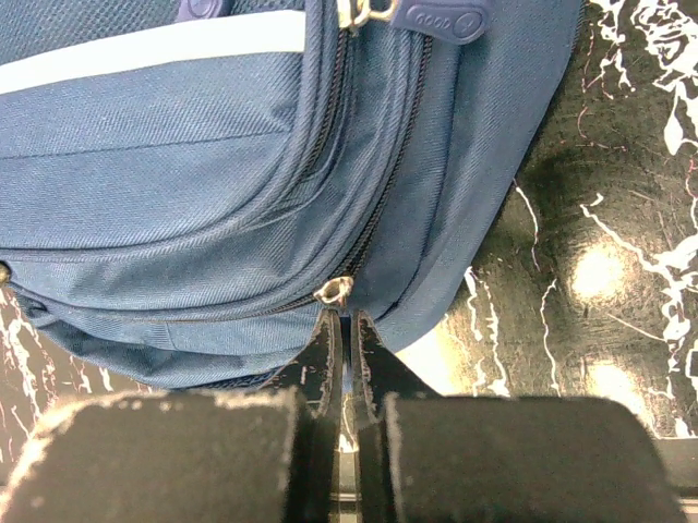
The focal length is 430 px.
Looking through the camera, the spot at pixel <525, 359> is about 0.230 m away.
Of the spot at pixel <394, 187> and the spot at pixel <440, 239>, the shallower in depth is the spot at pixel <394, 187>.
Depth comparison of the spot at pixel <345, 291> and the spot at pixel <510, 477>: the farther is the spot at pixel <345, 291>.
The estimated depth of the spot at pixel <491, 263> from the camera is 0.231 m.
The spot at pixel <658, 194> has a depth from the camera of 0.194 m.
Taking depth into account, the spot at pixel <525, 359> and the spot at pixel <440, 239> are 0.114 m apart.
